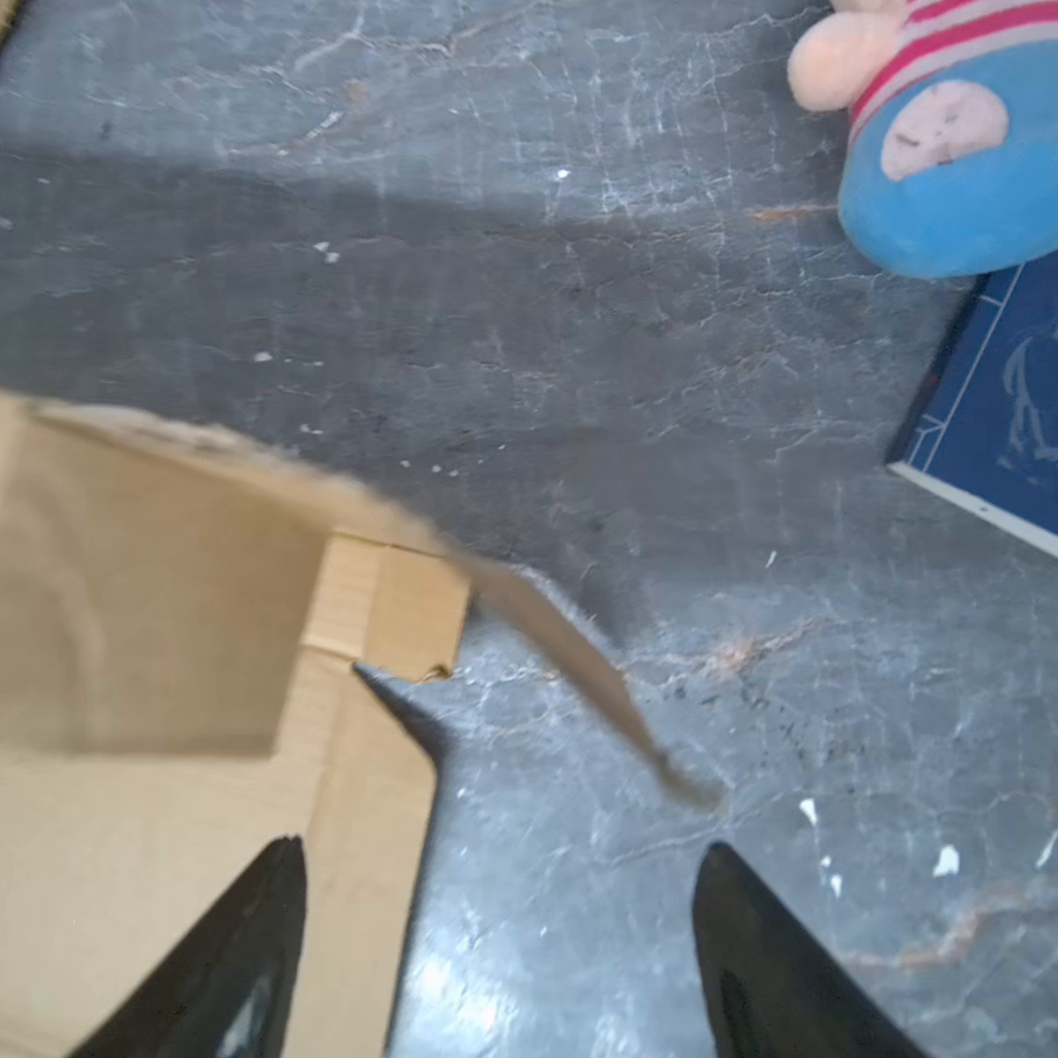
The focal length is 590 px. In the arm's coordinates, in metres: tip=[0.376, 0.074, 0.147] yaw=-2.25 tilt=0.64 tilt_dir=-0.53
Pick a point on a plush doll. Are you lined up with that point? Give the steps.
Plush doll: at (1009, 100)
Going straight down, the gripper lands at: (532, 733)
Gap right in the picture ≈ 0.142 m
Gap up in the picture ≈ 0.176 m
Picture right, in the arm's axes = (cos(yaw), sin(yaw)) = (cos(-2.25), sin(-2.25)) = (-0.628, -0.778)
Picture up, in the arm's axes = (-sin(yaw), cos(yaw)) = (0.778, -0.628)
Move = gap right × picture right + gap up × picture up = 0.142 × (-0.628, -0.778) + 0.176 × (0.778, -0.628) = (0.048, -0.221) m
Goal = tip + move = (0.376, 0.074) + (0.048, -0.221) = (0.424, -0.147) m
Length of the move = √(0.048² + (-0.221)²) = 0.226 m
Lined up (within 0.02 m)? 0.226 ≥ 0.02, so no
